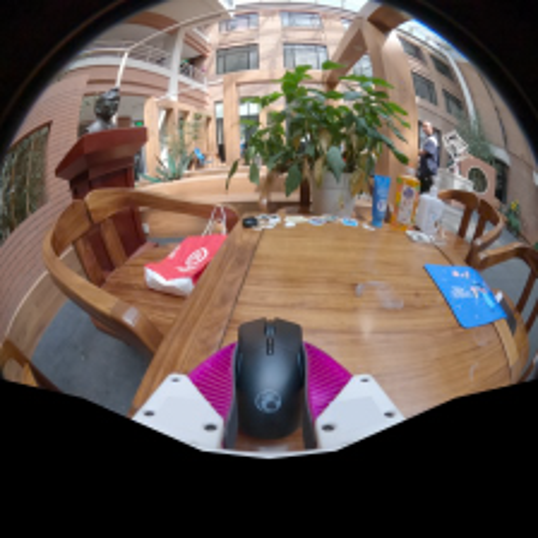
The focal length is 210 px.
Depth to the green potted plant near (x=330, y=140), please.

0.814 m

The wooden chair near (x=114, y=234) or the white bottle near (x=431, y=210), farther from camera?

The wooden chair

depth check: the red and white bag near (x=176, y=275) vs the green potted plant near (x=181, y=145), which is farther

The green potted plant

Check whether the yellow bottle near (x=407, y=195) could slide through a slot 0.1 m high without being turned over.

No

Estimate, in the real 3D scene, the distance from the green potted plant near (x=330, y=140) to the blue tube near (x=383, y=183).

0.461 m

